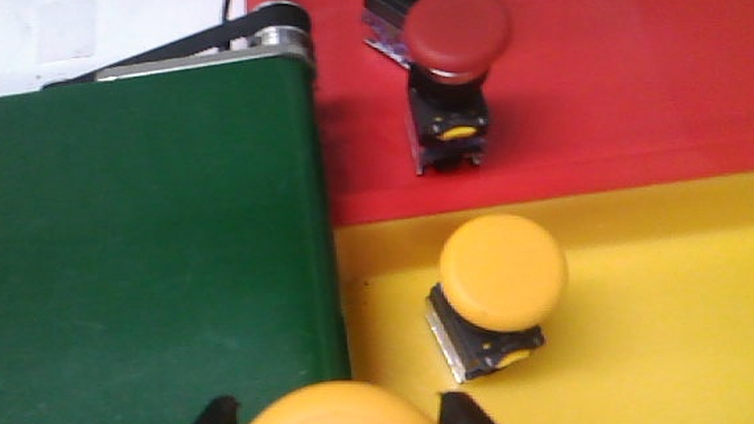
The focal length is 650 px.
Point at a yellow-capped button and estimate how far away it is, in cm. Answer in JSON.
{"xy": [503, 266], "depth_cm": 20.0}
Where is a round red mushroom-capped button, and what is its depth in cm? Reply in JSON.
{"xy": [456, 32], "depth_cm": 23.0}
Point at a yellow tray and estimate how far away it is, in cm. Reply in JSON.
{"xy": [638, 402], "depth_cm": 25.3}
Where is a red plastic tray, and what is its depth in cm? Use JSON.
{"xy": [626, 83], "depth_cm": 31.0}
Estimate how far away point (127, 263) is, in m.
0.215
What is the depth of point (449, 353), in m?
0.254
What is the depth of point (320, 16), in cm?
33.7
